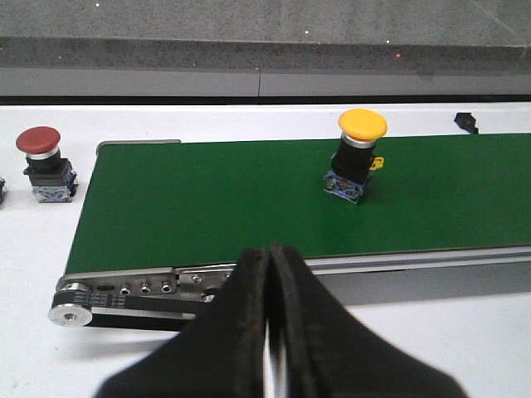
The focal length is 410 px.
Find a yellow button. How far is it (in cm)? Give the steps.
Position in the image: (363, 124)
Edges: (339, 124), (386, 124)
Apparent size = 386 - 339 = 47 px
Real size ≈ 3.6 cm
Depth = focal length · real size / apparent size = 410 · 3.6 / 47 = 31.4 cm
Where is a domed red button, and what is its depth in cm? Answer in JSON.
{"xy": [37, 140], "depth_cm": 38.8}
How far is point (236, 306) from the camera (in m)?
0.082
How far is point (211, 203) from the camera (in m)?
0.349
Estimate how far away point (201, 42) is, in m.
0.523
